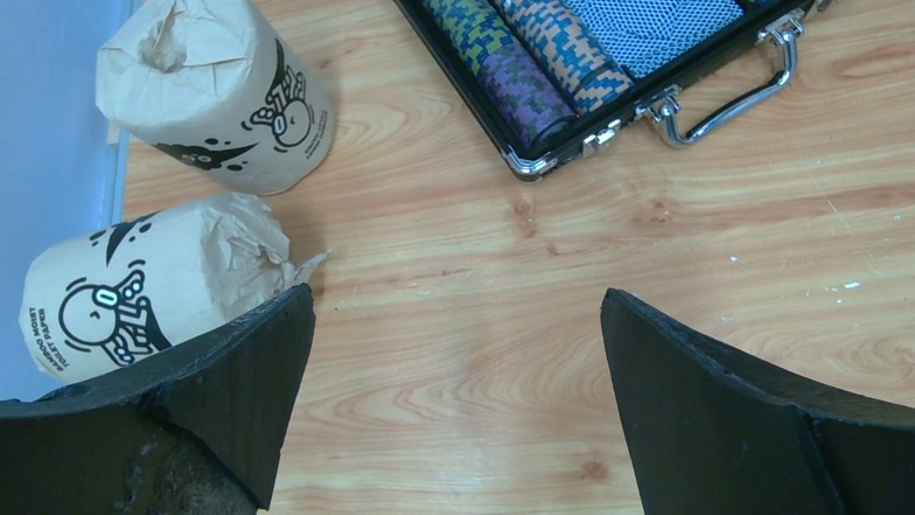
How far does the hand have to reach forward to get level with the tan paper roll located at (134, 286)? Tell me briefly. About 7.1 cm, forward only.
Is the tan paper roll located at (134, 286) leftward or rightward of the gripper? Tell me briefly. Left, I think.
Given the gripper's current pointing direction, how far ahead of the fingertips is the black case located at (770, 23)? Tell me briefly. The black case located at (770, 23): 23.3 cm.
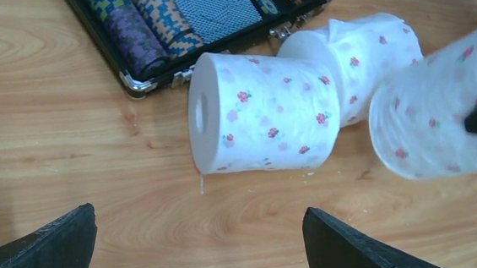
How far does the hand have to reach forward to get level with the white roll located at (263, 113)? Tell me briefly. About 15.0 cm, forward only.
Is the white roll located at (263, 113) leftward or rightward of the gripper? Tell me briefly. Right, I think.
Given the gripper's current pointing direction, how far ahead of the fingertips is the labelled roll located at (365, 47)? Tell me briefly. The labelled roll located at (365, 47): 23.6 cm.
